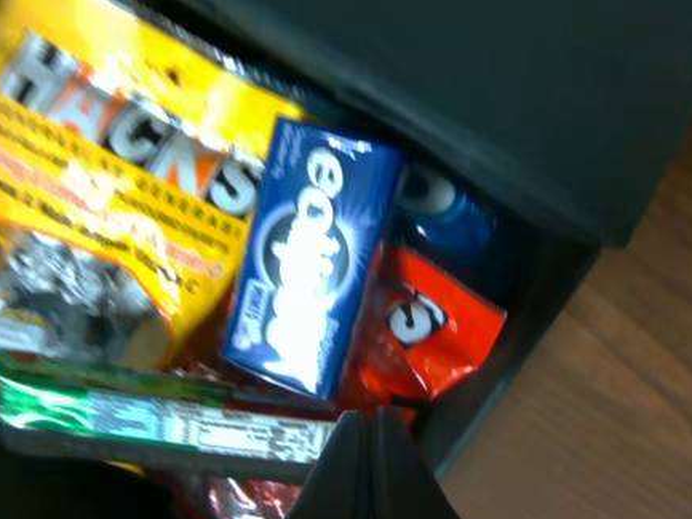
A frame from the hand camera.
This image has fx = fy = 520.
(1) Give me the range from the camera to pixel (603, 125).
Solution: 0.126 metres.
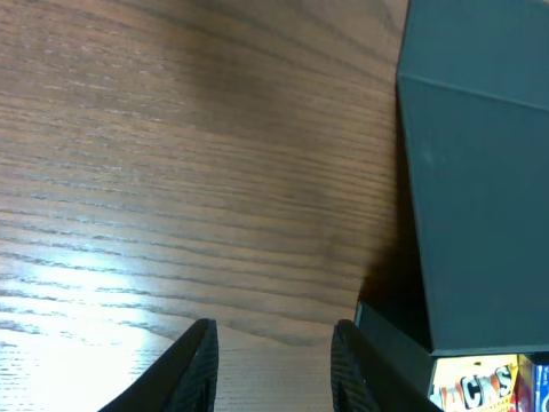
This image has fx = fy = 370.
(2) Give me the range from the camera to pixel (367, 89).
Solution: 0.252 metres.
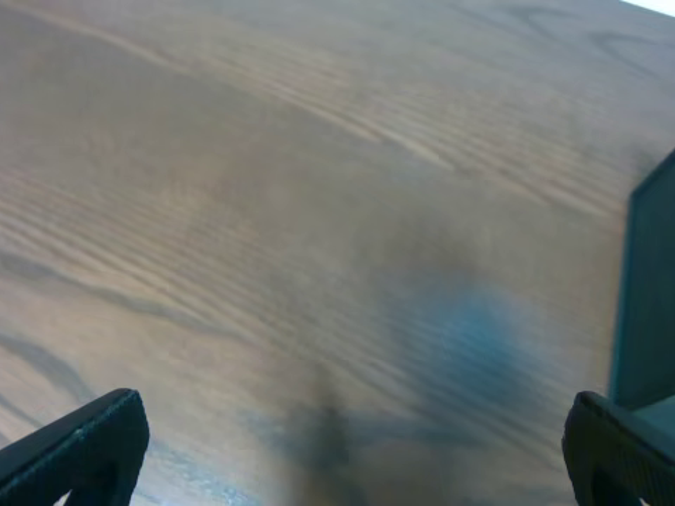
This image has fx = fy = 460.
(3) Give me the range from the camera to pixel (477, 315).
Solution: 0.276 metres.
